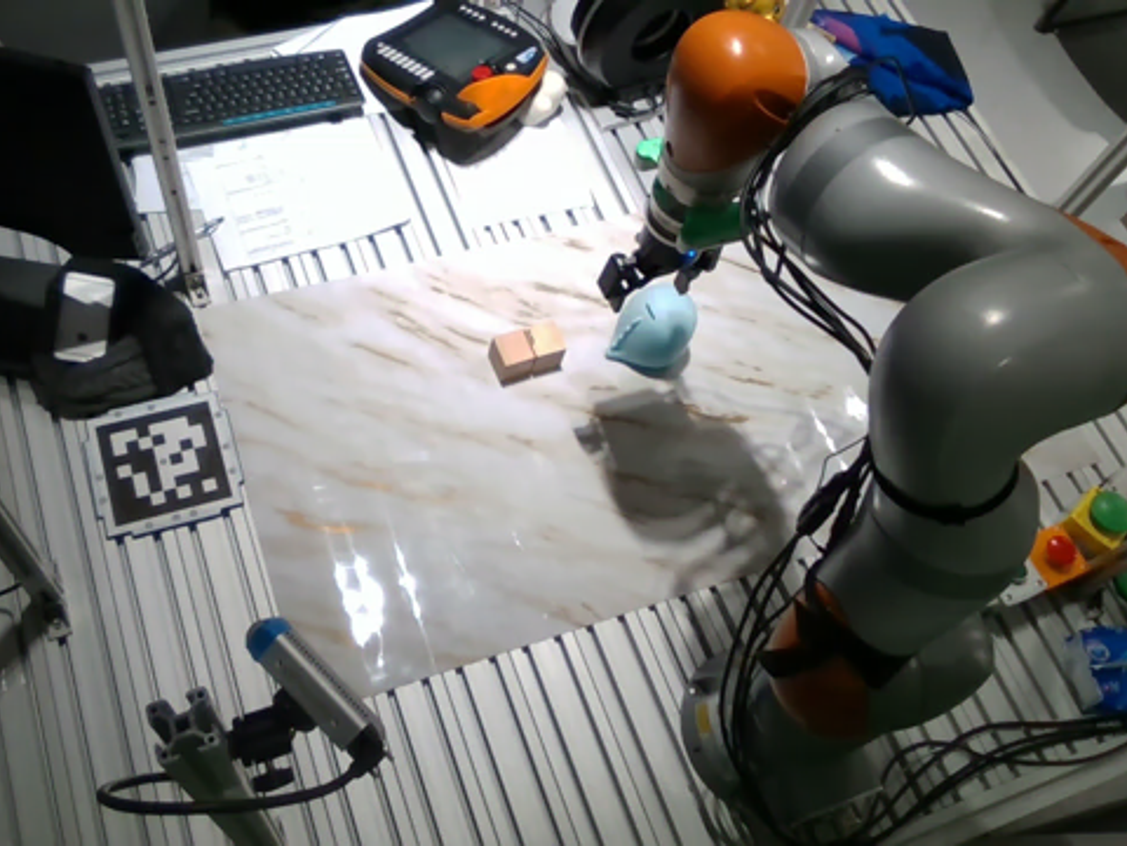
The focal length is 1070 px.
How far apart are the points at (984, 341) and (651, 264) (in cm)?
58.1
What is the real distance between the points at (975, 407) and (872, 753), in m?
0.423
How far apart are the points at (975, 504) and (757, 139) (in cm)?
40.3
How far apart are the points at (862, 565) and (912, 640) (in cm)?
7.3
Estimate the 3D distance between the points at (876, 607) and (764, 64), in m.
0.482
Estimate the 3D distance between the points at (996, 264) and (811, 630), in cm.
36.5
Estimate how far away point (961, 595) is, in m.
0.857
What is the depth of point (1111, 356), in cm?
70.3
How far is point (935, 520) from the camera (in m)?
0.810
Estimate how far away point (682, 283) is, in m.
1.341
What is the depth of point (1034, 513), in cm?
82.3
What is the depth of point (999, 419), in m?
0.711
